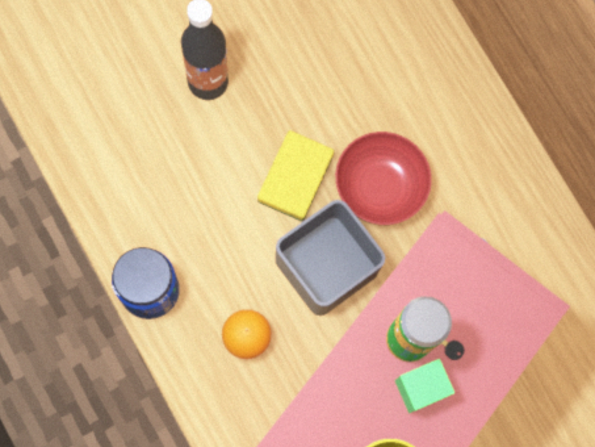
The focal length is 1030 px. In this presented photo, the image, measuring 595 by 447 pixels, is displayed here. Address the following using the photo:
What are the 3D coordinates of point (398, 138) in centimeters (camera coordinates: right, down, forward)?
(14.7, -12.3, 149.9)

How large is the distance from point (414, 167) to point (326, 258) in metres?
0.187

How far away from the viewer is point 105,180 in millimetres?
1506

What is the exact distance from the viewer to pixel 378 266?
1405mm

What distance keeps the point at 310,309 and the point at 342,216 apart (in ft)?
0.459

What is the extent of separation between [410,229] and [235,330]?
0.994 feet

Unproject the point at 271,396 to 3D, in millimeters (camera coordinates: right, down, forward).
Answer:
(-37, 241, 1436)

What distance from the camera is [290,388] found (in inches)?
56.70

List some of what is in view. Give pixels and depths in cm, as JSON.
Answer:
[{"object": "sponge", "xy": [296, 175], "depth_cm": 149.2}, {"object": "can", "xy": [419, 329], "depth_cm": 104.6}, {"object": "bowl", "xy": [382, 178], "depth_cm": 151.9}]

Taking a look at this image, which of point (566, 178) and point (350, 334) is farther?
point (566, 178)

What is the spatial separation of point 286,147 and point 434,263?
38.0cm

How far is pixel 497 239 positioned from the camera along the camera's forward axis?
1506mm

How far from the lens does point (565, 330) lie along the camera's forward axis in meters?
1.476

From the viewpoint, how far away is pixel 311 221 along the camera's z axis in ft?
4.700

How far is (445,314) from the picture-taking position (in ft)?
3.448

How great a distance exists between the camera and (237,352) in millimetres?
1404

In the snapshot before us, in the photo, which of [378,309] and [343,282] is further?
[343,282]
